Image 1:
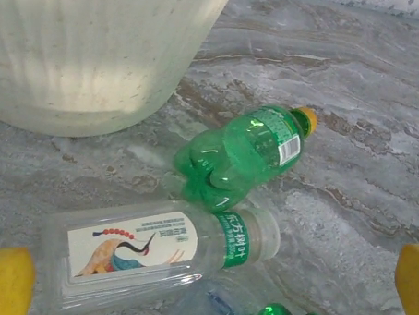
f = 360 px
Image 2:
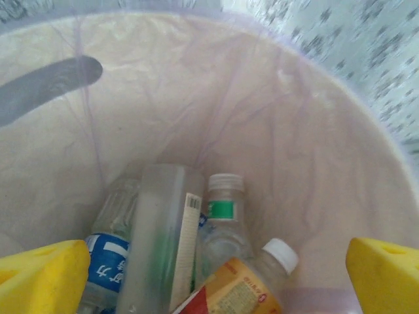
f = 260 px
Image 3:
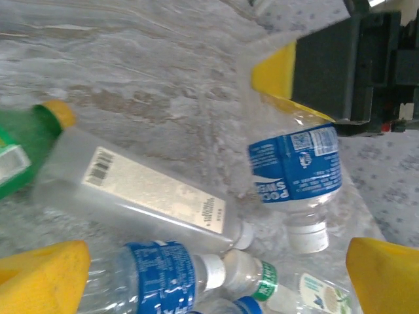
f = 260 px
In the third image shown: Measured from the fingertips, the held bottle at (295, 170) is 4.1 inches away.
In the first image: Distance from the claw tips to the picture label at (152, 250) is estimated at 5.2 inches.
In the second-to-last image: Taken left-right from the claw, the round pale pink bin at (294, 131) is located 2.5 inches to the right.
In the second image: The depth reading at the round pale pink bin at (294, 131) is 8.0 inches.
